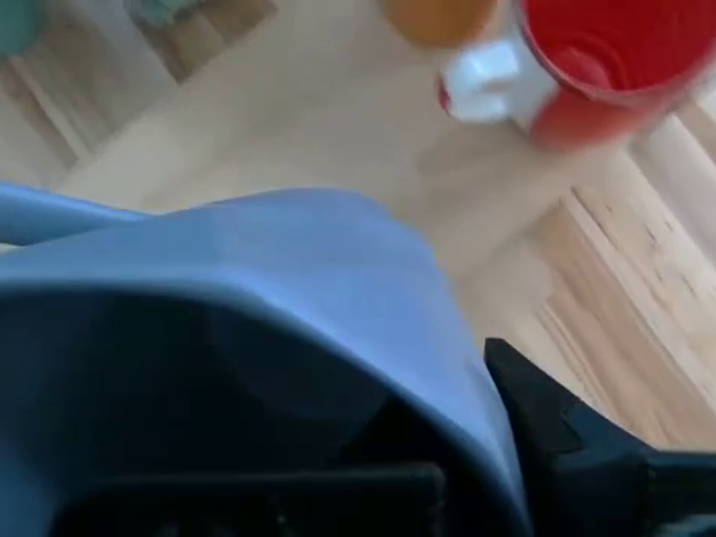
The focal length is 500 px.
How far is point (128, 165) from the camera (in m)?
0.304
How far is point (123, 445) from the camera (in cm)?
10.8
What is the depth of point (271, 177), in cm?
30.1
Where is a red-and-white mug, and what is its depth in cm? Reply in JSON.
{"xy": [550, 71], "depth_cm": 19.1}
